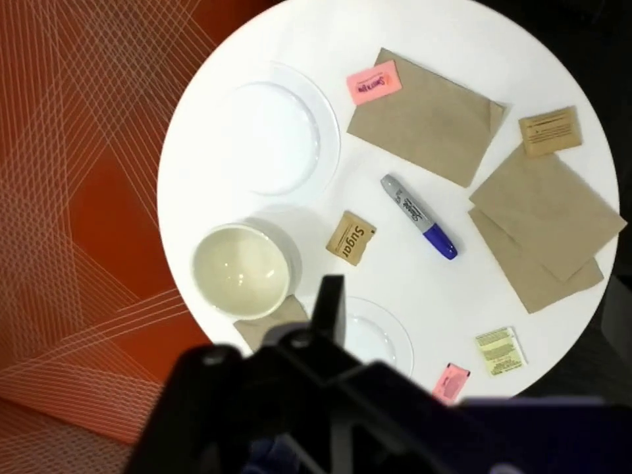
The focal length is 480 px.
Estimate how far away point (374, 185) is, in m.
0.616
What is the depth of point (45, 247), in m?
1.092
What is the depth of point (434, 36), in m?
0.554
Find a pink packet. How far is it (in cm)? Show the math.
Pixel: (374, 81)
Endpoints: (350, 92), (397, 74)
Size in the image = √((397 - 350)² + (92 - 74)²) = 50 px
Actual size ≈ 6.1 cm
Distance = focal length · actual size / size in the image = 480 · 6.1 / 50 = 58.6 cm
